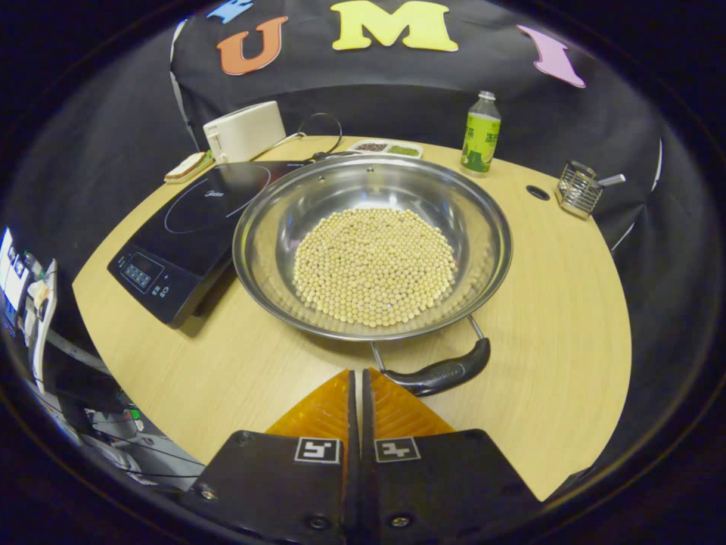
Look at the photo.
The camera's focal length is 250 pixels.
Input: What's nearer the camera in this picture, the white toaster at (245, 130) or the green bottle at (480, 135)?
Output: the green bottle
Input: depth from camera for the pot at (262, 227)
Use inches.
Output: about 10.1 in
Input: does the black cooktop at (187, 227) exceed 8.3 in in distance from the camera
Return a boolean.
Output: true
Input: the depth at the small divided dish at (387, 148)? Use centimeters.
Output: about 47.8 cm
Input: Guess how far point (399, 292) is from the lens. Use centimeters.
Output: about 24.5 cm
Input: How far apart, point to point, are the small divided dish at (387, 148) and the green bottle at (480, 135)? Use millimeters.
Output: about 216 mm
